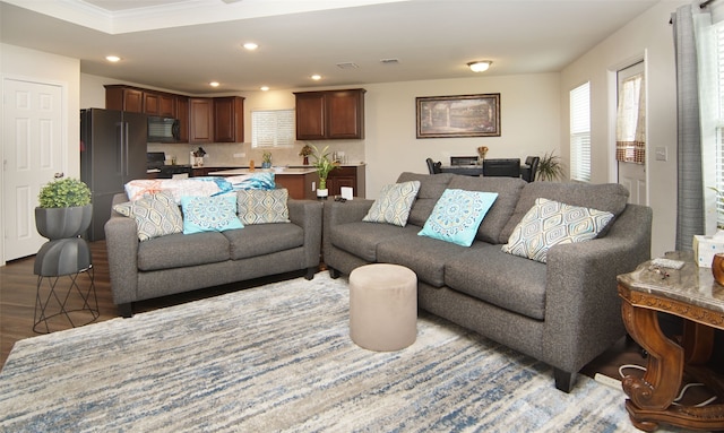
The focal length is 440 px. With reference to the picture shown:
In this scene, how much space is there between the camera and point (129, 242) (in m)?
2.99

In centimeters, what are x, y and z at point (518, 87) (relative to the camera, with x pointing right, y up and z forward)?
(259, 213, 718)

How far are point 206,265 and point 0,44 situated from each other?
12.3ft

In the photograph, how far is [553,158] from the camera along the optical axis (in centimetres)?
705

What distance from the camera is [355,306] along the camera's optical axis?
99.3 inches

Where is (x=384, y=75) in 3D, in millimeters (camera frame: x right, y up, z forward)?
(354, 2271, 6988)

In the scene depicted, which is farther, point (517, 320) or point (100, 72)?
point (100, 72)

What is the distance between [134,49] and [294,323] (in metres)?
4.05

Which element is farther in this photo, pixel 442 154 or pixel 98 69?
pixel 442 154

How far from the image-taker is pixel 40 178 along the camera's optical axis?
513 centimetres

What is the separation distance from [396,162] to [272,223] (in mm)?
4272

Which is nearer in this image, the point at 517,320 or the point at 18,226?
the point at 517,320

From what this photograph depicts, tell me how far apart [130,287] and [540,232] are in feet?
8.86

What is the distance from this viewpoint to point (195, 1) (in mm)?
4055

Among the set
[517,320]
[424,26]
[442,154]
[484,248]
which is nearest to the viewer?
[517,320]

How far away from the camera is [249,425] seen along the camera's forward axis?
1787 millimetres

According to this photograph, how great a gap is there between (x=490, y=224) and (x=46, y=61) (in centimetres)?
543

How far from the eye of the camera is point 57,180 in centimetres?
308

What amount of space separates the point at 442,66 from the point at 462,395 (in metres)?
5.37

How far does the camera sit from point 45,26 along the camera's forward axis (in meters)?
4.16

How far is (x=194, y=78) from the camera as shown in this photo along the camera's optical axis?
692 cm

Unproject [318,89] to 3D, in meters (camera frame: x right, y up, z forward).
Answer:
(-0.80, 2.33, 7.98)

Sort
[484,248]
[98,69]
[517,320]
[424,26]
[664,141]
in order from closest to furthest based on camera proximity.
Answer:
[517,320]
[484,248]
[664,141]
[424,26]
[98,69]
